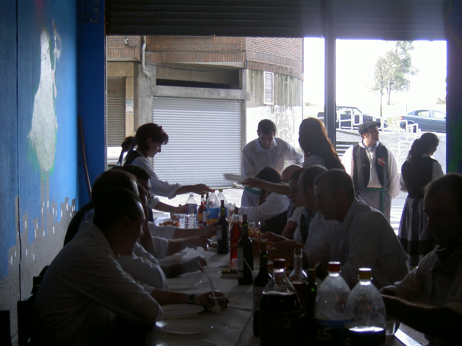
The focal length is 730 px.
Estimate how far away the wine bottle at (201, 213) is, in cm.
596.3
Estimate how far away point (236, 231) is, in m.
4.337
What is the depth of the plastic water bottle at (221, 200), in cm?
611.3
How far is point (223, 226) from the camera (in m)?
4.676
